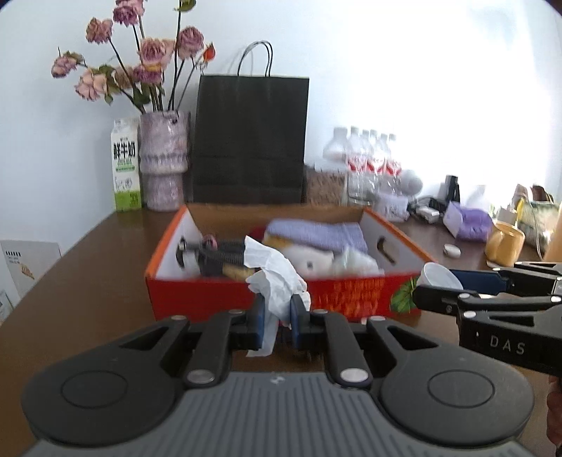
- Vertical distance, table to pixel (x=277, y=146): 160 mm.
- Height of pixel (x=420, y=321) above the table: 0 mm.
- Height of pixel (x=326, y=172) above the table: 105 mm.
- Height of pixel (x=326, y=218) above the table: 50 mm.
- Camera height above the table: 205 mm.
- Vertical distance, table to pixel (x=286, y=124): 211 mm.
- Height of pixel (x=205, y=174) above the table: 89 mm.
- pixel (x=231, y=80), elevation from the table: 312 mm.
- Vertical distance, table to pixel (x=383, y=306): 27 mm.
